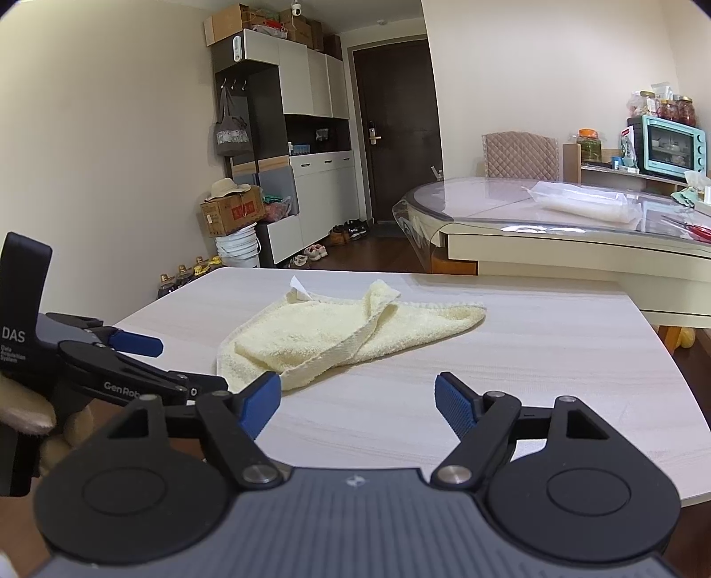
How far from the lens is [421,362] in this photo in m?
0.311

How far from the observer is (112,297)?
1533mm

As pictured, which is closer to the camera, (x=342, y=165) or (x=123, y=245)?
(x=123, y=245)

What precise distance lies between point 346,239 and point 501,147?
1.840 meters

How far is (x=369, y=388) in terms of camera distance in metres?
0.285

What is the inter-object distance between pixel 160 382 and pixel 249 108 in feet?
9.148

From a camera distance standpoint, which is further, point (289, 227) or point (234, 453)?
point (289, 227)

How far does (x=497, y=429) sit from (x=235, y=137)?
257.9 centimetres

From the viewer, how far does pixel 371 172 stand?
349.9cm

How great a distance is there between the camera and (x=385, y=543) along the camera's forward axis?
41 mm

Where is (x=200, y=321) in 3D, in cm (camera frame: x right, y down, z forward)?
(-23.4, 3.2, 45.2)

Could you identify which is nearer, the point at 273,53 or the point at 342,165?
the point at 273,53

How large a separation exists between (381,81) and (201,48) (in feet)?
6.485

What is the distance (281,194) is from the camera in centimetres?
251.9

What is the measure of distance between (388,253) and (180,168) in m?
1.780

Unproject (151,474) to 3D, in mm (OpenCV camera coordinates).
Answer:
(-40, 34, 49)

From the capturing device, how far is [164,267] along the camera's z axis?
1855 mm

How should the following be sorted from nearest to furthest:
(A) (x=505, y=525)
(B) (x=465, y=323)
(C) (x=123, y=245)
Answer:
1. (A) (x=505, y=525)
2. (B) (x=465, y=323)
3. (C) (x=123, y=245)

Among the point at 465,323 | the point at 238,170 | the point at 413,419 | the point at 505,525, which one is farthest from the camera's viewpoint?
the point at 238,170

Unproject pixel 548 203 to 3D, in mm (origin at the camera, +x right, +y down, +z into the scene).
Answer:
(330, -166, 483)

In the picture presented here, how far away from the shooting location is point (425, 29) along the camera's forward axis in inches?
97.48

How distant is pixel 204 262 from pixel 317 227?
1.161 metres

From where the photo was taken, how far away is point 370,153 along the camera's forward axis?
3.411 m
